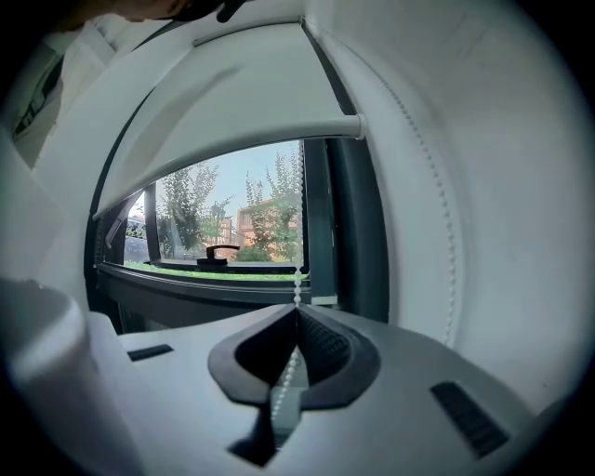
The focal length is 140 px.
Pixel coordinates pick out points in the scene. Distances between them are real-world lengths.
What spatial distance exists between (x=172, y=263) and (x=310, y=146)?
62.4cm

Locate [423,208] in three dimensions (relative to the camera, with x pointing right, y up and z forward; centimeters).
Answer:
(9.2, 2.0, 8.3)

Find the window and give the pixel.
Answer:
(233, 237)

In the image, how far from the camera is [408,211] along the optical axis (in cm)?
10.1

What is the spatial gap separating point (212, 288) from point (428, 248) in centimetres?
24.2

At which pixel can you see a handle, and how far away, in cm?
[211, 250], 43.0 cm

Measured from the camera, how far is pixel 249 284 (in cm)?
18.5

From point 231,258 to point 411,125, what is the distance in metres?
0.502

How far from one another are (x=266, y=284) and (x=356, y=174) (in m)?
0.183

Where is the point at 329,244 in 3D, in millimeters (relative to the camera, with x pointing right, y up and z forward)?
(39, -11, 173)

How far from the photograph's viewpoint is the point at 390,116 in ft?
0.317

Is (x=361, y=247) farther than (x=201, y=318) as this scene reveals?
No

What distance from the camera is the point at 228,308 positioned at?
17.9cm

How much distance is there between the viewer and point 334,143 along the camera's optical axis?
180mm

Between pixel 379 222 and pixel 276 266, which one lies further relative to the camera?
pixel 276 266

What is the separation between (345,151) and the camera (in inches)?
6.15

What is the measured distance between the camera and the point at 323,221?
0.178 m

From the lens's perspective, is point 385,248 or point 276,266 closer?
point 385,248

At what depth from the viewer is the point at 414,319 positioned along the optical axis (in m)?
0.087
